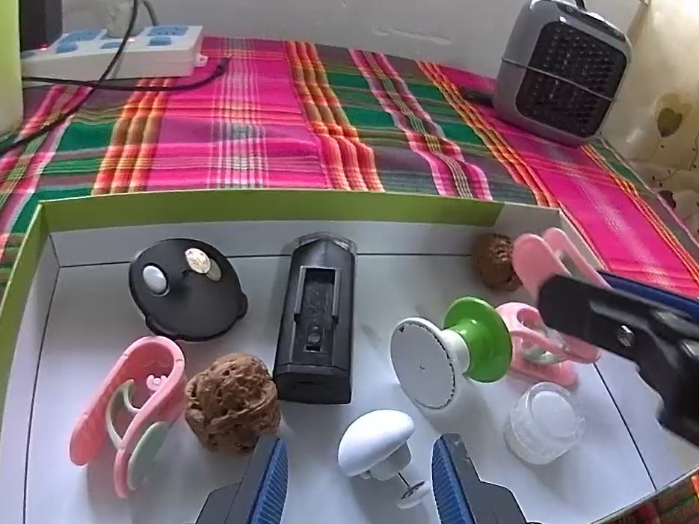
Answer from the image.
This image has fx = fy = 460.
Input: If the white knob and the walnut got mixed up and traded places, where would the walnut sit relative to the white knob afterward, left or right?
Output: Right.
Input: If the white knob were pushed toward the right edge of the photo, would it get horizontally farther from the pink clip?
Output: Yes.
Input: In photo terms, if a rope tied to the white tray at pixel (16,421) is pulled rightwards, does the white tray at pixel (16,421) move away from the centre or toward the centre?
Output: Toward the centre.
